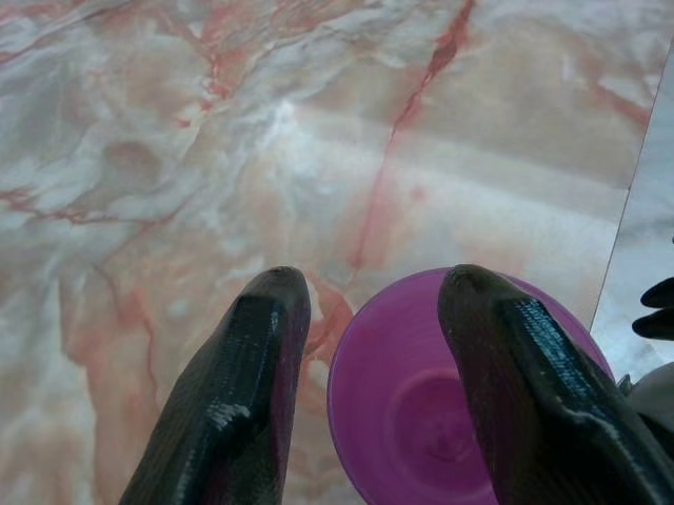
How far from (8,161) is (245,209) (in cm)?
23.1

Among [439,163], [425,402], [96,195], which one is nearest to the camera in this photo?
[425,402]

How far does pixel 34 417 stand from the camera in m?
0.226

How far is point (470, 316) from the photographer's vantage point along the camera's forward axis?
0.284ft

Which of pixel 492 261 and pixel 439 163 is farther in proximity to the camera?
pixel 439 163

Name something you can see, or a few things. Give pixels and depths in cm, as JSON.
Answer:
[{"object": "cup", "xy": [421, 421], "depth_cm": 19.0}]

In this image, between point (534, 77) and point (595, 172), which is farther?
point (534, 77)

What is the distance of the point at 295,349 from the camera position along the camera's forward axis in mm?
83

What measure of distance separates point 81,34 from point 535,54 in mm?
442

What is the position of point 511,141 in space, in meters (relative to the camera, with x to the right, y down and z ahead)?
(0.105, -0.068, 0.266)

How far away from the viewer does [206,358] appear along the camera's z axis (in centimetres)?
6.5

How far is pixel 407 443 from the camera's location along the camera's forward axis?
187mm

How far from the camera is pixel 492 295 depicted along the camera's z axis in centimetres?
8.1

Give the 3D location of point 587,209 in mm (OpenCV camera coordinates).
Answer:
(133, -22, 233)

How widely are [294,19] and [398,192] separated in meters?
0.224

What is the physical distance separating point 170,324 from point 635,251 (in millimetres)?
250

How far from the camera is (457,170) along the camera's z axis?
26.2 centimetres

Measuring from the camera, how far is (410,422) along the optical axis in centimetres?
19.1
